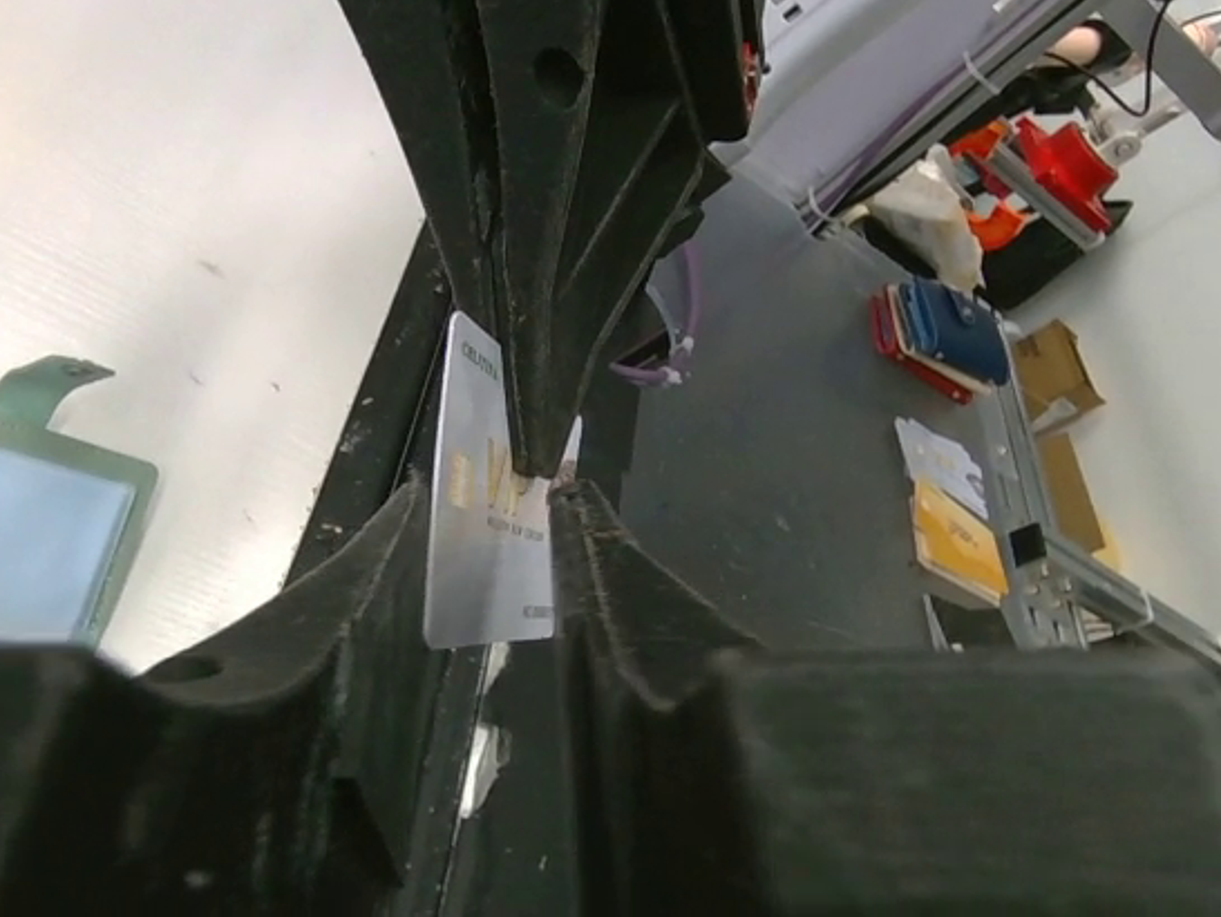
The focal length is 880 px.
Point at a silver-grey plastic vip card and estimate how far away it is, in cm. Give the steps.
Location: (488, 542)
Edges: (489, 336), (489, 643)
Span in pixels = 643 - 336 = 307 px
Physical span: about 5.7 cm
Depth = focal length * physical span / span in pixels = 880 * 5.7 / 307 = 16.3 cm
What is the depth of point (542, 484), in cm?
19.0
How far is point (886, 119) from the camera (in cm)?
73.9
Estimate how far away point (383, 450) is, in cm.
41.9
